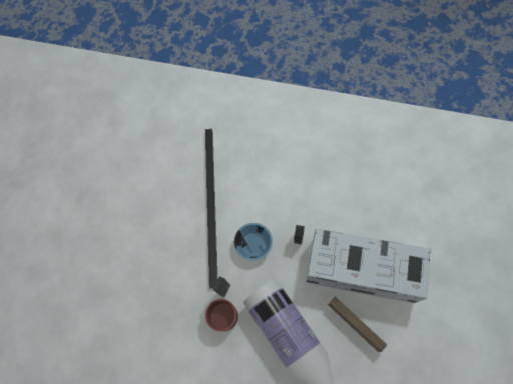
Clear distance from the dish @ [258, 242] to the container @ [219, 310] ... 6.9 centimeters
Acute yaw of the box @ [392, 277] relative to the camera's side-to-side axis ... 11°
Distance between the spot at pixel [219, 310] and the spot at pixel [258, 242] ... 12.2 centimeters
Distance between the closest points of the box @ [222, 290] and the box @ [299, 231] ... 12.1 centimeters
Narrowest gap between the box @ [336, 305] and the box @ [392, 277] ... 1.5 centimeters
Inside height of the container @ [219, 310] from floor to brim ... 3.2 centimeters
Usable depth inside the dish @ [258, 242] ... 2.2 centimeters
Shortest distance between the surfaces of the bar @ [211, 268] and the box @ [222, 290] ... 0.8 centimeters
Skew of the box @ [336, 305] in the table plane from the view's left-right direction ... 44°
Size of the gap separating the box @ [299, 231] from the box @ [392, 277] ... 1.6 centimeters
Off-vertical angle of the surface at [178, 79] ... 90°
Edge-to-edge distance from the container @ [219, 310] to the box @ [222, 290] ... 0.5 centimeters
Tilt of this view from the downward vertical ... 21°
